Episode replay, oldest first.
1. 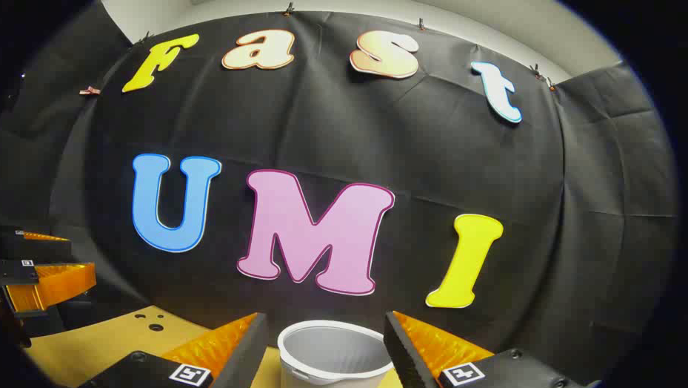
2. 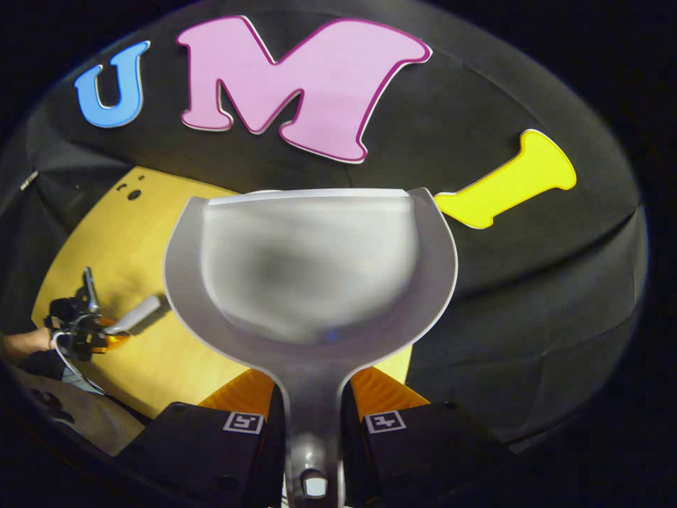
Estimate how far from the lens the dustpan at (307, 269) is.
16.7 centimeters
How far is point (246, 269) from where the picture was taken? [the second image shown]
16.2 centimeters
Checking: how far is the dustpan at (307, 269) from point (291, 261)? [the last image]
1.4 centimeters
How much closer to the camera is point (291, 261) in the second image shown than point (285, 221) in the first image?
37.4 centimeters
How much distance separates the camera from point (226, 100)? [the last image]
25.5 centimeters
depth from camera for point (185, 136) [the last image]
35.2 centimeters
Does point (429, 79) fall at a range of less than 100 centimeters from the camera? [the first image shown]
yep
